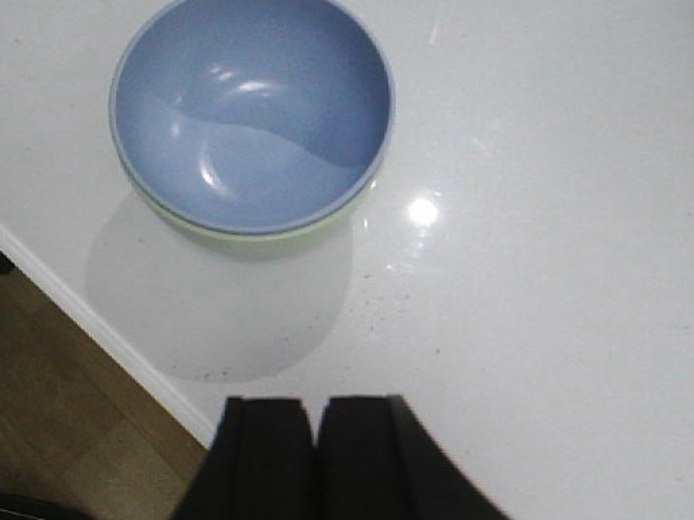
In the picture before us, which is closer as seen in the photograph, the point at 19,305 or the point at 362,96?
the point at 362,96

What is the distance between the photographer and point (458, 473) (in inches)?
3.68

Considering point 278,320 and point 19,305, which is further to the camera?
point 19,305

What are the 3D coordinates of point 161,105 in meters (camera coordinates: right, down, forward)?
(-0.096, -0.080, 0.359)

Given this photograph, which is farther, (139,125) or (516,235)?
(516,235)

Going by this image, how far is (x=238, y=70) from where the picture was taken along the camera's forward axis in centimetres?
38.2

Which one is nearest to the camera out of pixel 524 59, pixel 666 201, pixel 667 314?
pixel 667 314

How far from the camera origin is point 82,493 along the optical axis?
0.996m

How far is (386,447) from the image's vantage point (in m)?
0.102

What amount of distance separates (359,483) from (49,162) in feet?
1.158

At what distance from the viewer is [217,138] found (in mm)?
381

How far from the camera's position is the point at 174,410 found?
33.7cm

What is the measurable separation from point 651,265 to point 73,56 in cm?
35.7

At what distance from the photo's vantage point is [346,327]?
0.361m

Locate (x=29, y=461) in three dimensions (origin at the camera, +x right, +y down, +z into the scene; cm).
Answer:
(-46.3, 29.5, 101.0)

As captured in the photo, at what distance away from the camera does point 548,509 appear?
329mm

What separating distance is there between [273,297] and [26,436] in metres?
0.827

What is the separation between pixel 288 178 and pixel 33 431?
2.749 feet

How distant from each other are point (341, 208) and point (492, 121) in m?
0.151

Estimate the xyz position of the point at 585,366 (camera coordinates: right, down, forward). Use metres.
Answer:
(0.119, 0.053, 0.363)

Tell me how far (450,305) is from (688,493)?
136 mm

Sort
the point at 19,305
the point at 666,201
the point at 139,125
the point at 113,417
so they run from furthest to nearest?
the point at 19,305 > the point at 113,417 > the point at 666,201 > the point at 139,125

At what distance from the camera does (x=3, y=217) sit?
37.5 centimetres
